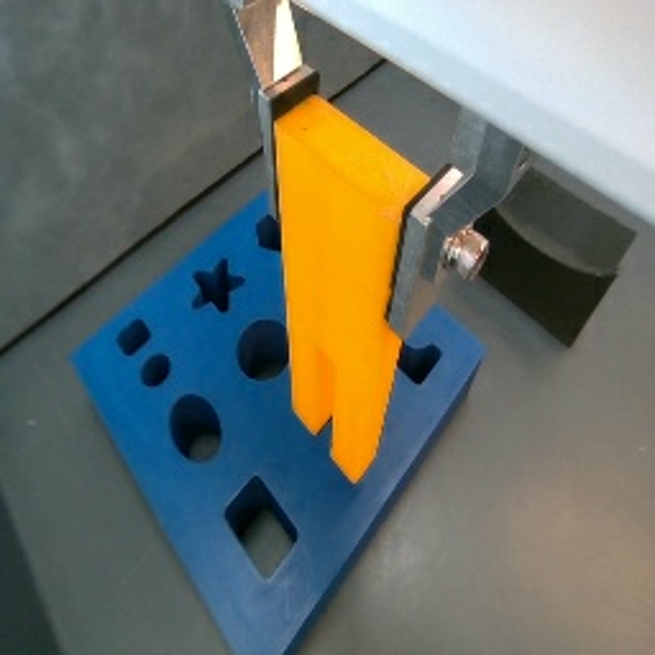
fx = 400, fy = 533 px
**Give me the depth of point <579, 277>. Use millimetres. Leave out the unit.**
320

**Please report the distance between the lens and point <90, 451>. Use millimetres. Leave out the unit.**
324

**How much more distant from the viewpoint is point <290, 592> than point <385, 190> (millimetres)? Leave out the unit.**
116

